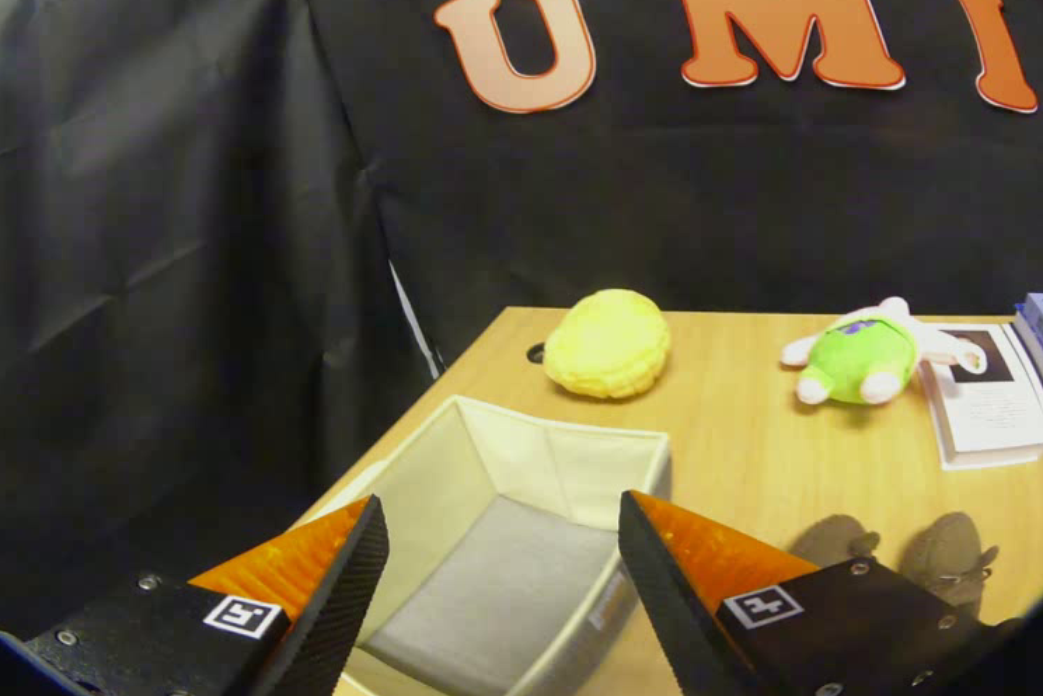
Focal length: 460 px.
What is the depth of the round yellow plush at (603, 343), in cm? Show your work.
Real span ≈ 15.0 cm
Endpoints: (546, 343), (669, 343)
Span in the image = 669 - 546 = 123 px
Depth = focal length * real span / span in the image = 460 * 15.0 / 123 = 56.1 cm
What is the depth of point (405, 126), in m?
0.903
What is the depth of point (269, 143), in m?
0.831
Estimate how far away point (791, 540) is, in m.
0.303
